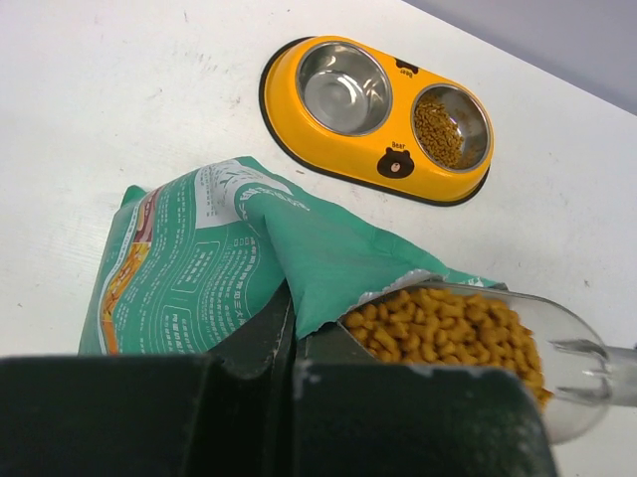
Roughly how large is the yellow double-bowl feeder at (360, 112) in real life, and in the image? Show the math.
Actual size ≈ 35.2 cm
Edges: (260, 84), (492, 151)
Size in the image = sqrt((492 - 260)^2 + (151 - 84)^2) = 241 px
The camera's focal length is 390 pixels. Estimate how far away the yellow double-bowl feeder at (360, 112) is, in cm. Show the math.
Depth = focal length * actual size / size in the image = 390 * 35.2 / 241 = 57.0 cm
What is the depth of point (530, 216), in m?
0.646
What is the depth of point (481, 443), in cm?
3.0
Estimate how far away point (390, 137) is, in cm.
53.1
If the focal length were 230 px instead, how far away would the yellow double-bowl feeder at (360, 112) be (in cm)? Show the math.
Depth = focal length * actual size / size in the image = 230 * 35.2 / 241 = 33.6 cm
